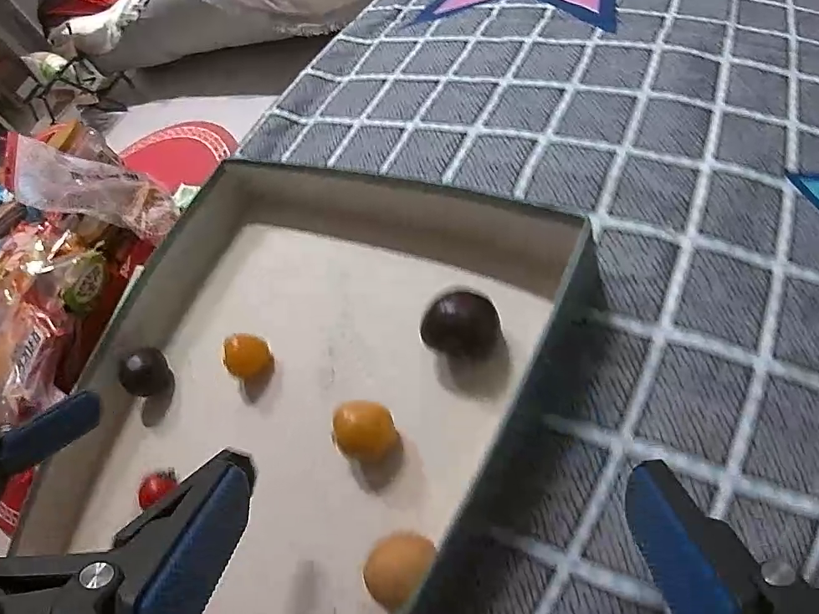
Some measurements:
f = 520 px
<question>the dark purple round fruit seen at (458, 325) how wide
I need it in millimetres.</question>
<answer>Something like 26 mm.</answer>
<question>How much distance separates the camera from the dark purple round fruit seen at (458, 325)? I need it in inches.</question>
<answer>The depth is 6.9 in.</answer>
